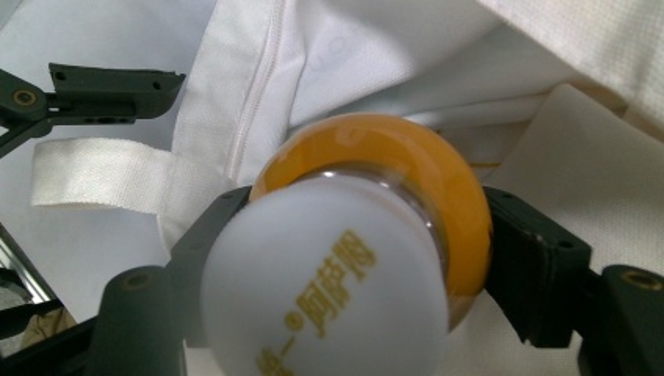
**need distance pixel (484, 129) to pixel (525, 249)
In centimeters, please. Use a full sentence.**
The Euclidean distance from pixel (484, 129) to pixel (525, 249) measures 11.2 centimeters.

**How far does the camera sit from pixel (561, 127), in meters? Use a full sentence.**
The z-distance from the camera to pixel (561, 127) is 0.135 meters.

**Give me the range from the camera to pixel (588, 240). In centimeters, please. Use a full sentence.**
The estimated depth of pixel (588, 240) from the camera is 10.8 centimeters.

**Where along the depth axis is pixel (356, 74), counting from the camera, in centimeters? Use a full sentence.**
The depth of pixel (356, 74) is 13.3 centimeters.

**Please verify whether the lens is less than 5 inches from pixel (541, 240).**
yep

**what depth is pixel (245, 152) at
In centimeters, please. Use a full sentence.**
Pixel (245, 152) appears at a camera distance of 14.1 centimeters.

